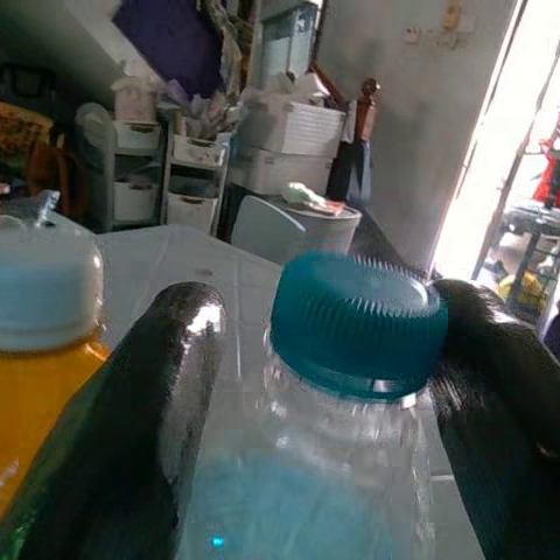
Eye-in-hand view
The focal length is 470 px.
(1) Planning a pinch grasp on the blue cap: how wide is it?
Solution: 0.030 m.
